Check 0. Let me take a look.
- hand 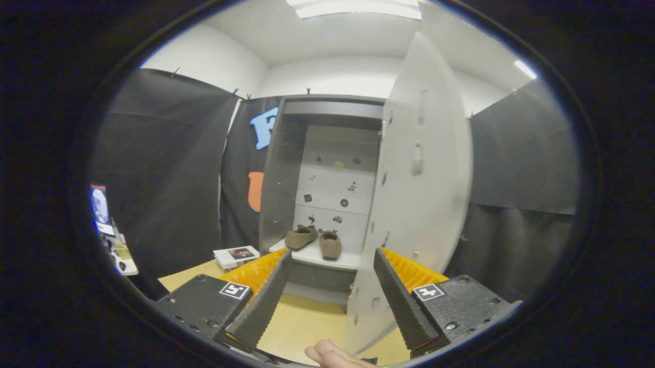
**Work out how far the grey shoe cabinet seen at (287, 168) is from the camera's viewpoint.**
Approximately 644 mm

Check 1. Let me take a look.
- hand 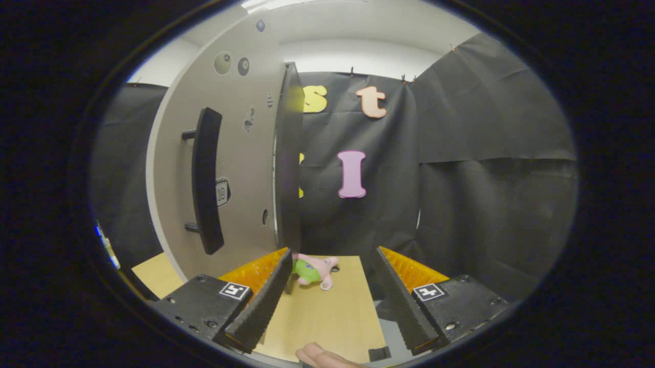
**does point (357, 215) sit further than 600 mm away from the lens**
Yes

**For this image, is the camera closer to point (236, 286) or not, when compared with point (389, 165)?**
Yes

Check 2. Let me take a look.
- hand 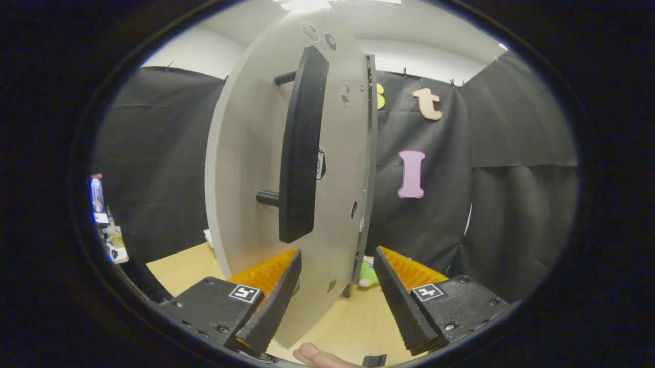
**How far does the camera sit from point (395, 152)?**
Approximately 861 mm

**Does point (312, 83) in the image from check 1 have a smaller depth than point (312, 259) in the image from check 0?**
No

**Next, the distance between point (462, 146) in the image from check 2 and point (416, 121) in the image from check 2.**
Approximately 334 mm

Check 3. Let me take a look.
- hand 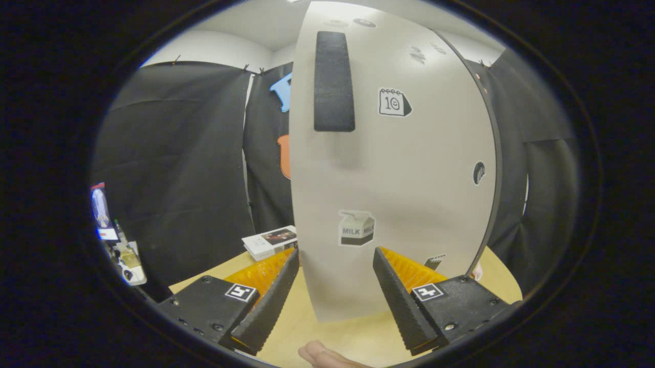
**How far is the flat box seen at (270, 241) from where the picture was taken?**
Approximately 590 mm

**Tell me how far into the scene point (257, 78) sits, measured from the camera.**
Approximately 929 mm

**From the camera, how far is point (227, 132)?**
Approximately 856 mm

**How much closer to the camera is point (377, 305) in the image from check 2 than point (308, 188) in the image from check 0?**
354 mm

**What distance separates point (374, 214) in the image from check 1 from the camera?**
Approximately 921 mm

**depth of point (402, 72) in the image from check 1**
Approximately 815 mm

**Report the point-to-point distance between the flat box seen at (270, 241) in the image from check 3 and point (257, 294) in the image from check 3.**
Approximately 593 mm

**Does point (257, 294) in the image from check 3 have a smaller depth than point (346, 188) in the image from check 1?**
Yes

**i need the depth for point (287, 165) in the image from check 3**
Approximately 986 mm

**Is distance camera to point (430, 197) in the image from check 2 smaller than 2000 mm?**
Yes

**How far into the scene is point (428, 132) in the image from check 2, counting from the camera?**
Approximately 788 mm

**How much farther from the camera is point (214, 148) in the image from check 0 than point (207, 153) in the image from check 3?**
237 mm

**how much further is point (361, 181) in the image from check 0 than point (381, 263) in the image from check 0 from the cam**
Approximately 617 mm

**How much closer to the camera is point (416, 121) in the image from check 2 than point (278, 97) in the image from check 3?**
128 mm

